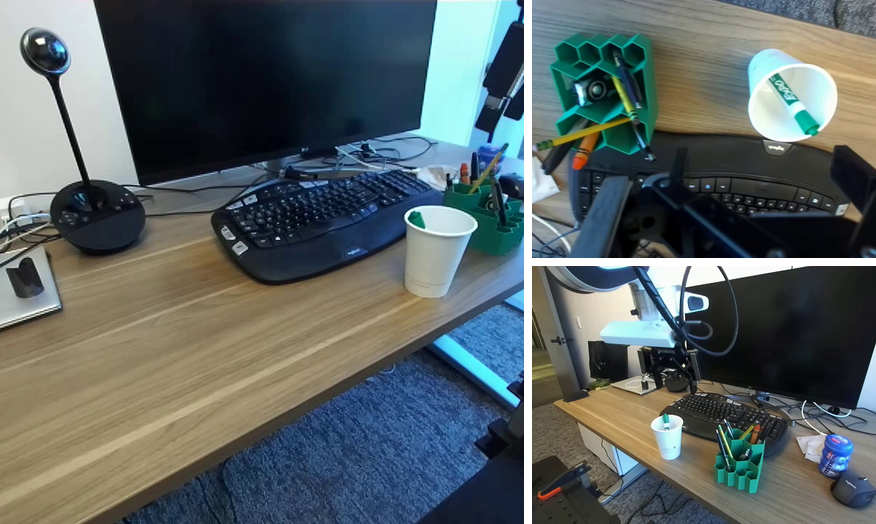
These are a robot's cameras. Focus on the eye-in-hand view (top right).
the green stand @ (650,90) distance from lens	31.7cm.
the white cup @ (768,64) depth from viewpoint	27.1cm.
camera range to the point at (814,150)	41.0cm.
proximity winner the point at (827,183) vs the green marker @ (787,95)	The green marker @ (787,95).
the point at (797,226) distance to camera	9.1cm.
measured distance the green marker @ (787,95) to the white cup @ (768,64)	3.9cm.
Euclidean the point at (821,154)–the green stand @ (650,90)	28.3cm.
